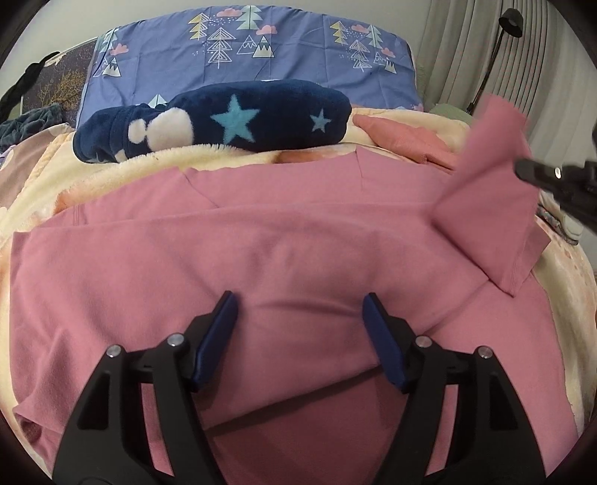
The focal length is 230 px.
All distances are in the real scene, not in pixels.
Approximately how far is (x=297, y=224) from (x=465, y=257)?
0.445 feet

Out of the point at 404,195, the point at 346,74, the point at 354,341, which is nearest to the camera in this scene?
the point at 354,341

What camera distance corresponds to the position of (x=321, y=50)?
2.334ft

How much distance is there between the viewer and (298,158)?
0.22 m

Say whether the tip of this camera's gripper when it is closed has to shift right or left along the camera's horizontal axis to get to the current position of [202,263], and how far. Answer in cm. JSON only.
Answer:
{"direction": "left", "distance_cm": 5.1}

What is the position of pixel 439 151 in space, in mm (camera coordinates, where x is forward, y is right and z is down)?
(310, 236, -141)

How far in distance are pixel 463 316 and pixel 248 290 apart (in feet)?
0.44

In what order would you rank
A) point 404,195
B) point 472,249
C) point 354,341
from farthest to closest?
point 404,195, point 472,249, point 354,341

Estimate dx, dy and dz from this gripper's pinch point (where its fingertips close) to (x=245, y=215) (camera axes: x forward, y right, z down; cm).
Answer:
(1.3, -3.4, -4.8)

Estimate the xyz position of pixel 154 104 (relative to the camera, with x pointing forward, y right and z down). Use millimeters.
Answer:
(576, -496, -454)

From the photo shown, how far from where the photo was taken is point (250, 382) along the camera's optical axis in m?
0.08

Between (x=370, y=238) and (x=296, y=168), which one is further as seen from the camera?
(x=296, y=168)

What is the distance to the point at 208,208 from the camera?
14.4 centimetres

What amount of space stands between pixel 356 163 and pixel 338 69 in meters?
0.83

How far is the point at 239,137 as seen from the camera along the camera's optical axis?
0.23 metres

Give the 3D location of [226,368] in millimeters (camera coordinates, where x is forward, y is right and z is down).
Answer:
(82, -31, 56)

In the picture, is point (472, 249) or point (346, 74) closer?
point (472, 249)

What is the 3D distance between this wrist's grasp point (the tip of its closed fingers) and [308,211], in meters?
0.06

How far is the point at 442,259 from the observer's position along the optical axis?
0.456 feet

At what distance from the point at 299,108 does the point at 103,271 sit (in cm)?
23.6

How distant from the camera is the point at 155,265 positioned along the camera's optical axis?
0.353 ft

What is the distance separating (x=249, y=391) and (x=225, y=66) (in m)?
0.90

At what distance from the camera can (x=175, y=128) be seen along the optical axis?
0.670ft

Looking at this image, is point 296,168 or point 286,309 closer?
point 286,309

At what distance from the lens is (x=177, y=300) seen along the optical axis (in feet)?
0.32

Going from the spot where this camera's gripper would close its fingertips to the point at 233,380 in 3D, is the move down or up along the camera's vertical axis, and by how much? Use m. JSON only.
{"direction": "down", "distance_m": 0.025}

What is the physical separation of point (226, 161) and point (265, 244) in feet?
0.40
